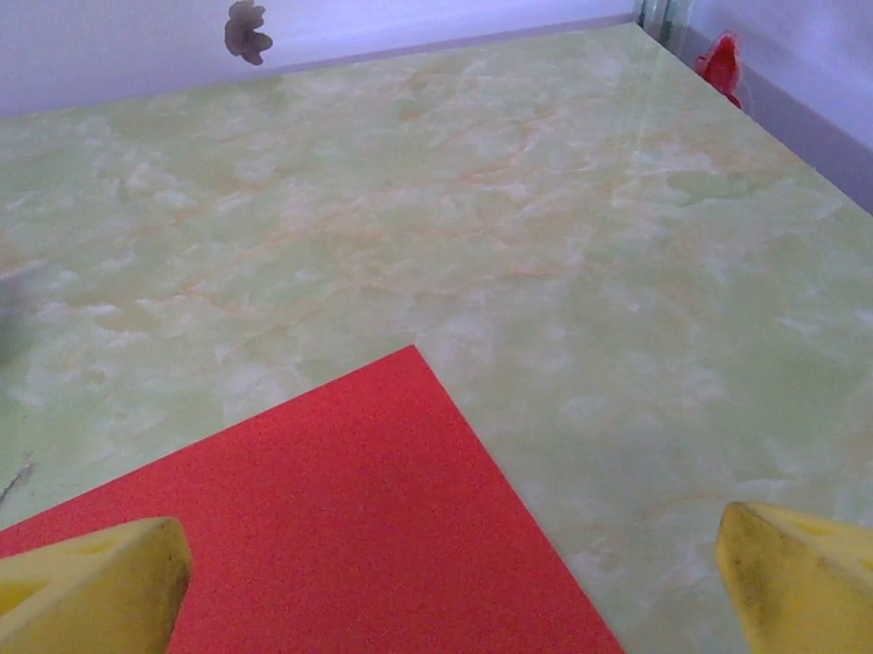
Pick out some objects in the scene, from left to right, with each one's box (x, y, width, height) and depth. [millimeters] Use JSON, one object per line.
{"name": "red plastic object", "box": [0, 347, 622, 307], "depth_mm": 165}
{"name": "red plastic object", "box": [696, 33, 46, 76], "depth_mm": 387}

